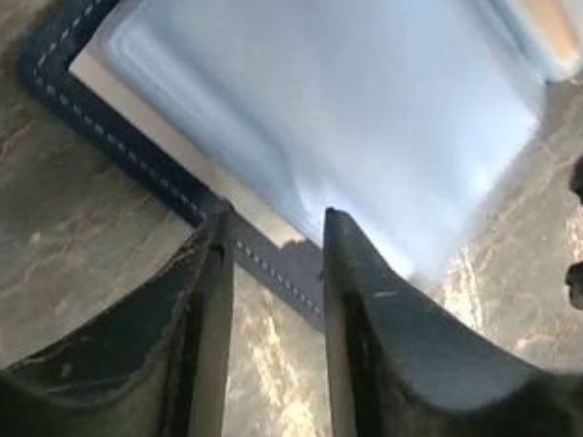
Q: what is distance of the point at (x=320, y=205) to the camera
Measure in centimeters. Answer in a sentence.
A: In this image, the depth of the point at (x=320, y=205) is roughly 16.0 centimeters.
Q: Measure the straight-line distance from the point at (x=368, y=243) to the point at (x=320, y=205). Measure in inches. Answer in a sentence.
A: As the crow flies, the point at (x=368, y=243) to the point at (x=320, y=205) is 1.3 inches.
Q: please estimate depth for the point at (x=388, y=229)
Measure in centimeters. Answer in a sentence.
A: The point at (x=388, y=229) is at a depth of 17.2 centimeters.
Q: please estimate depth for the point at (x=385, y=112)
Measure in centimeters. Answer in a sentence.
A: From where the picture was taken, the point at (x=385, y=112) is about 15.8 centimeters away.
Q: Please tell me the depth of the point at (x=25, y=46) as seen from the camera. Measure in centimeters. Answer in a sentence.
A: Measured from the camera, the point at (x=25, y=46) is 12.6 centimeters away.
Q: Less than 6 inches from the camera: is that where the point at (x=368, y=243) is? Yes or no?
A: Yes.
